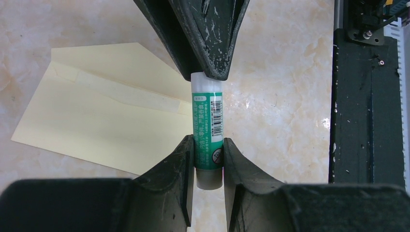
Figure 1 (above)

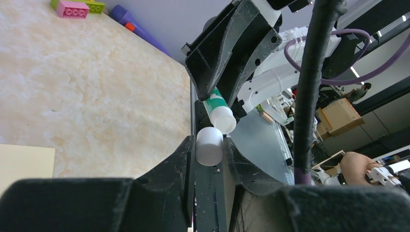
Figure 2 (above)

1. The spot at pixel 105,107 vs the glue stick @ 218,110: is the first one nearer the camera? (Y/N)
N
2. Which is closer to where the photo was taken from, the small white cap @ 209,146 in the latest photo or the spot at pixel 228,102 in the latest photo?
small white cap @ 209,146 in the latest photo
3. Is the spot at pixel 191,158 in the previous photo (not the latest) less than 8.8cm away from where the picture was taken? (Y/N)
N
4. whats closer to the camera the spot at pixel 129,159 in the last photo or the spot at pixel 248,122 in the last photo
spot at pixel 129,159 in the last photo
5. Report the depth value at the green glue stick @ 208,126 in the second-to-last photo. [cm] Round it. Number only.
13
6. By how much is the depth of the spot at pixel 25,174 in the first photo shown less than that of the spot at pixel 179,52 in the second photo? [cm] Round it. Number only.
54
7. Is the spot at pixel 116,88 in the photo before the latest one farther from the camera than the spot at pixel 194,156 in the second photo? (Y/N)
Y
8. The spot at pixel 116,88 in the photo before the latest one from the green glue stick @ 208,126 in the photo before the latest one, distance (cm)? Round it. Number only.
20
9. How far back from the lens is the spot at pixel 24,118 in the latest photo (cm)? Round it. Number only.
32
